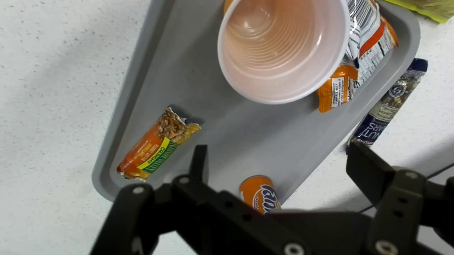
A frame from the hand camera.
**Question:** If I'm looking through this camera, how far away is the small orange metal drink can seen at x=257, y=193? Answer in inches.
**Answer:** Somewhere near 15.3 inches.

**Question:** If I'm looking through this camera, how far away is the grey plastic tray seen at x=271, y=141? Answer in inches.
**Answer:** Somewhere near 15.2 inches.

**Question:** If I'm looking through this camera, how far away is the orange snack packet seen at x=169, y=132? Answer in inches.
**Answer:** Somewhere near 12.7 inches.

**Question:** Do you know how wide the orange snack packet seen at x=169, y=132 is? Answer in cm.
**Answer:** Maybe 4.2 centimeters.

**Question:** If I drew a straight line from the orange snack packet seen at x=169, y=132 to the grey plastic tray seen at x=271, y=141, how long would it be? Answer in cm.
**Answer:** Straight line: 15.2 centimeters.

